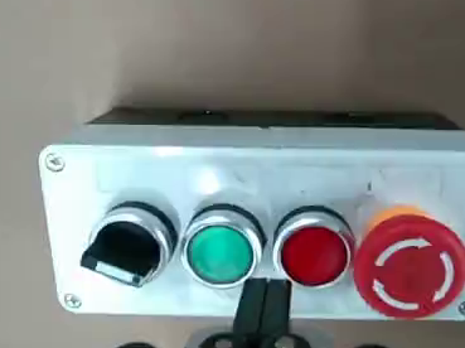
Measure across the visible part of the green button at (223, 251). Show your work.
Real size ≈ 2.2 cm
Endpoints: (199, 276), (241, 234)
Size in the image = sqrt((241 - 199)^2 + (276 - 234)^2) = 59 px
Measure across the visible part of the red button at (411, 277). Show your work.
Real size ≈ 3.7 cm
Endpoints: (411, 214), (411, 318)
Size in the image = 318 - 214 = 104 px
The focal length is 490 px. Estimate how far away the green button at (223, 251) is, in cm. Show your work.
Distance from the camera = focal length * real size / size in the image = 490 * 2.2 / 59 = 18.3 cm
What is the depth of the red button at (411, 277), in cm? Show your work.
Distance from the camera = focal length * real size / size in the image = 490 * 3.7 / 104 = 17.4 cm
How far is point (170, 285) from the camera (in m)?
0.19
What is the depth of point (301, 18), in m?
0.23
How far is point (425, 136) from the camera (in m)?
0.19
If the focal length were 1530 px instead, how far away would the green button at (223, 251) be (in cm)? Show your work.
Distance from the camera = focal length * real size / size in the image = 1530 * 2.2 / 59 = 57.1 cm
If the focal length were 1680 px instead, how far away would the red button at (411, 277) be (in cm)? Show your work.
Distance from the camera = focal length * real size / size in the image = 1680 * 3.7 / 104 = 59.8 cm
